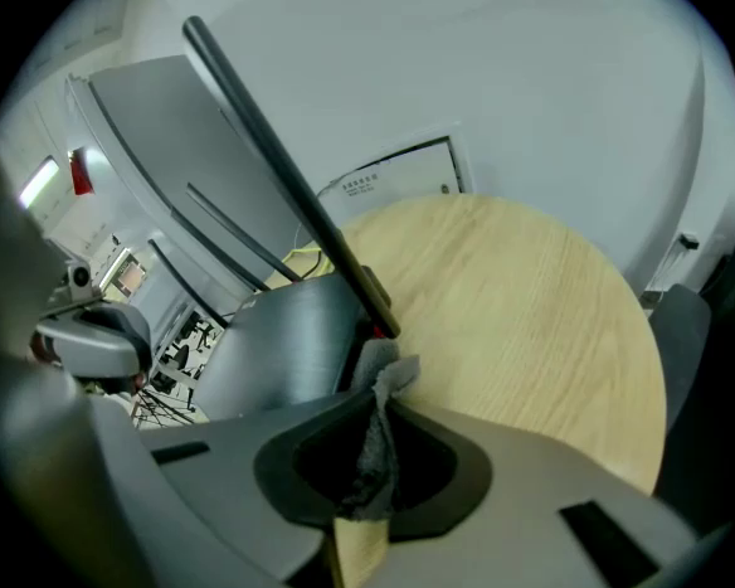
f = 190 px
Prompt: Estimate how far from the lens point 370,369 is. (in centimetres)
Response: 12.5 centimetres.

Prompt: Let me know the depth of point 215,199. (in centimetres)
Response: 40.4 centimetres.

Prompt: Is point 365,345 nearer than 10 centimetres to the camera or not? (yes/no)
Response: No.

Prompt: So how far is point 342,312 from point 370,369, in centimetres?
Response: 4.6 centimetres.

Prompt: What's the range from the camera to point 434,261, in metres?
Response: 0.196 metres.

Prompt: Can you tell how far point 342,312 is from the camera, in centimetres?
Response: 14.1 centimetres.

